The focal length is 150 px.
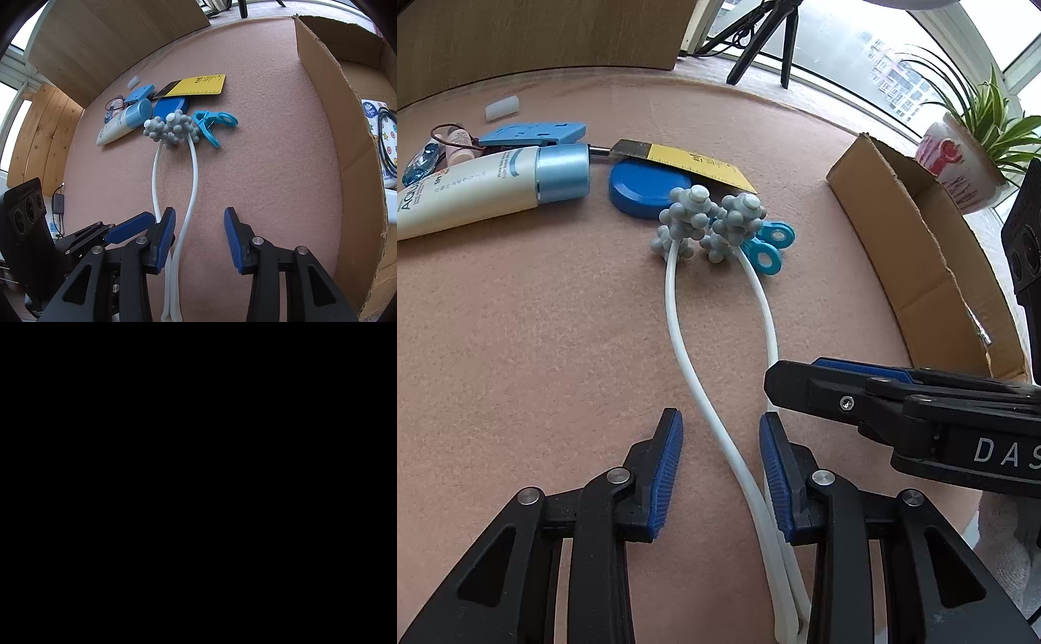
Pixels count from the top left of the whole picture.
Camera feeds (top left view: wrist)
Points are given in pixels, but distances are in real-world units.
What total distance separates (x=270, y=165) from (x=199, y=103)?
0.356ft

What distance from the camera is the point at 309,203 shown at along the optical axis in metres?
0.096

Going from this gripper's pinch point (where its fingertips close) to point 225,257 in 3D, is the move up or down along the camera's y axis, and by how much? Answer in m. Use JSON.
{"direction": "down", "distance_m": 0.037}

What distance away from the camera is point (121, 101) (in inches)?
9.96

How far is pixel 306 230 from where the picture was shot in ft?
0.300

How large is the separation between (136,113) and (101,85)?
365 mm

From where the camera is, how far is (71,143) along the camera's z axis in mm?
431

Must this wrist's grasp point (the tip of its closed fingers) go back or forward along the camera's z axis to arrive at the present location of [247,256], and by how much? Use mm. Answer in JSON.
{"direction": "back", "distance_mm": 61}

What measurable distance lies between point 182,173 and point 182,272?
0.336 ft

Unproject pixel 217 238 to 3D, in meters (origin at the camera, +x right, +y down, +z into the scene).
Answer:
(0.016, 0.058, 0.124)

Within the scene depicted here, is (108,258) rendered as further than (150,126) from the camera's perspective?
No

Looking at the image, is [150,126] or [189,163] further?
[189,163]

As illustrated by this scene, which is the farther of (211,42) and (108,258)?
(211,42)

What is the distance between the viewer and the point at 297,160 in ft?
0.352

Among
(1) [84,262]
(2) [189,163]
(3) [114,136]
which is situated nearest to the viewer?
(1) [84,262]

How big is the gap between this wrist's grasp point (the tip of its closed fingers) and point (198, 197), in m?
0.018

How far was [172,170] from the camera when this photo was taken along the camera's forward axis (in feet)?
0.533

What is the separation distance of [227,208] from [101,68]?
0.500 metres

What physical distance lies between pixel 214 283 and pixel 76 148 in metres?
0.513

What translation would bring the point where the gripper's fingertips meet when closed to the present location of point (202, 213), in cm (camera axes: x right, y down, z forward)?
(0.2, 0.2, 0.7)

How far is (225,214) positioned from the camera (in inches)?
4.61

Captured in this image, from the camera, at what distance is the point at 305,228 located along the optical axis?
93 mm

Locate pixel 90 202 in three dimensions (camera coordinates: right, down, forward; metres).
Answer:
(-0.215, 0.061, 0.244)

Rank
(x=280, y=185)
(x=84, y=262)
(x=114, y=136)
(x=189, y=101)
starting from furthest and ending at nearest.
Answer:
(x=114, y=136) → (x=189, y=101) → (x=280, y=185) → (x=84, y=262)

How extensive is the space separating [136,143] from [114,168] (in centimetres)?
6.2

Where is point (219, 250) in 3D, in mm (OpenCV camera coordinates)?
(18, 69, 120)

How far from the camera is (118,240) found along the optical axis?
12.8 centimetres
